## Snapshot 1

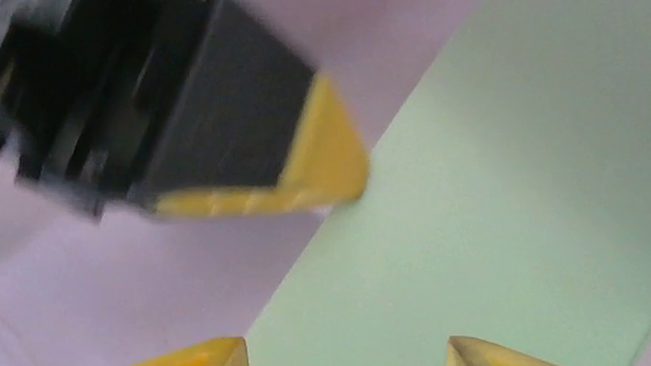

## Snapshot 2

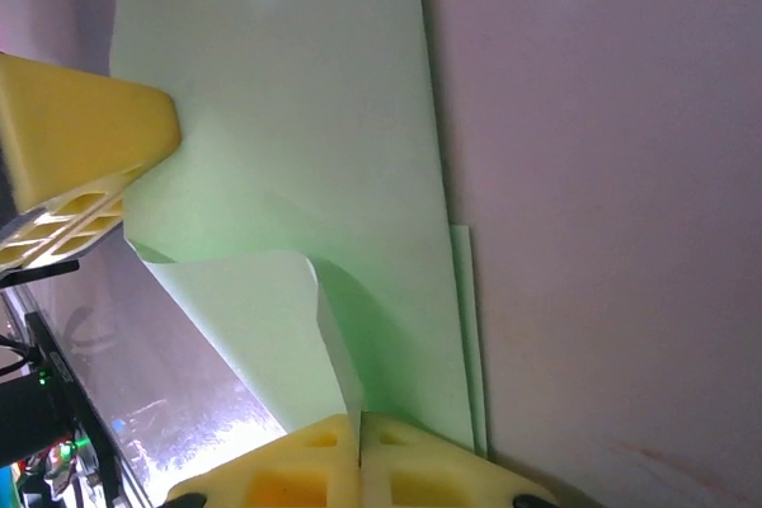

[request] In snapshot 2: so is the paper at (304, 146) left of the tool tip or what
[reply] yes
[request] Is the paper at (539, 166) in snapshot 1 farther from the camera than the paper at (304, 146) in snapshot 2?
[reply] yes
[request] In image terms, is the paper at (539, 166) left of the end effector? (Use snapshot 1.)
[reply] no
